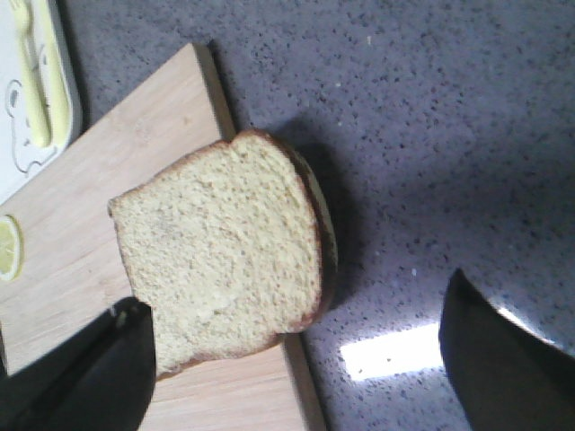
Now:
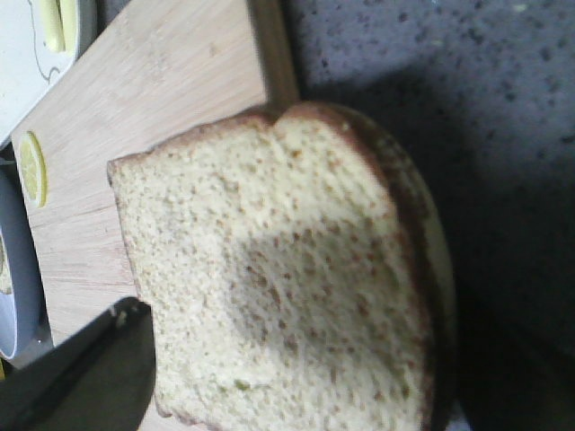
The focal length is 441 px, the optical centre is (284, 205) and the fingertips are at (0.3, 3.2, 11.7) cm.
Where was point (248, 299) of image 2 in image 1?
[221, 247]
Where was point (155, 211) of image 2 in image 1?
[150, 221]
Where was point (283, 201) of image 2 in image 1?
[239, 181]
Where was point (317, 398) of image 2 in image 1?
[267, 285]
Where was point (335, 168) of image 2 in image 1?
[264, 156]
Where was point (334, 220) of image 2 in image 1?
[267, 182]
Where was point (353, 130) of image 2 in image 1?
[271, 136]
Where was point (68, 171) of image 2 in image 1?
[51, 234]
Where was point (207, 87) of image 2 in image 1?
[182, 142]
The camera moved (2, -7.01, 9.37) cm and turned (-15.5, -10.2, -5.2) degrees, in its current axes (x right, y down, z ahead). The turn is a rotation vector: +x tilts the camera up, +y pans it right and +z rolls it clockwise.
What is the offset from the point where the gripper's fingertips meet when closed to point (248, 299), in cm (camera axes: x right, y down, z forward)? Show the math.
Same point in image 1: (221, 247)
Lens distortion: small
With the camera's turn undone = (221, 247) rotated by (15.5, 10.2, 5.2) degrees = (302, 124)
Shift in y = 124 - 299 = -175 px
Pixels from centre = 124 - 205 = -81 px
Depth = (focal length * move down - pixels from centre * move ahead) / shift = (441 * (-7.01) - (-81) * 9.37) / (-175) = (-3091.41 - (-758.97)) / (-175) = -2332.44 / (-175) = 13.3 cm
Right of the camera = (x - centre x) * depth / focal length = (248 - 284) * 13.3 / 441 = -1.1 cm
Down from the camera = (y - centre y) * depth / focal length = (299 - 205) * 13.3 / 441 = 2.8 cm
Offset = (right, down, depth) - fingertips = (-1.1, 2.8, 13.3) - (0.3, 3.2, 11.7) = (-1.4, -0.4, 1.6) cm
If I closed now, would that point be between the fingertips? no
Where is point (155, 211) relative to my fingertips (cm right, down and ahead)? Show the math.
Same point in image 1: (150, 221)
Lens distortion: small
With the camera's turn undone = (150, 221) rotated by (15.5, 10.2, 5.2) degrees = (234, 93)
Shift in y = 93 - 211 = -118 px
Pixels from centre = 93 - 205 = -112 px
Depth = (focal length * move down - pixels from centre * move ahead) / shift = (441 * (-7.01) - (-112) * 9.37) / (-118) = (-3091.41 - (-1049.44)) / (-118) = -2041.97 / (-118) = 17.3 cm
Right of the camera = (x - centre x) * depth / focal length = (155 - 284) * 17.3 / 441 = -5.1 cm
Down from the camera = (y - centre y) * depth / focal length = (211 - 205) * 17.3 / 441 = 0.2 cm
Offset = (right, down, depth) - fingertips = (-5.1, 0.2, 17.3) - (0.3, 3.2, 11.7) = (-5.4, -3.0, 5.6) cm
If I closed now, would that point be between the fingertips? no
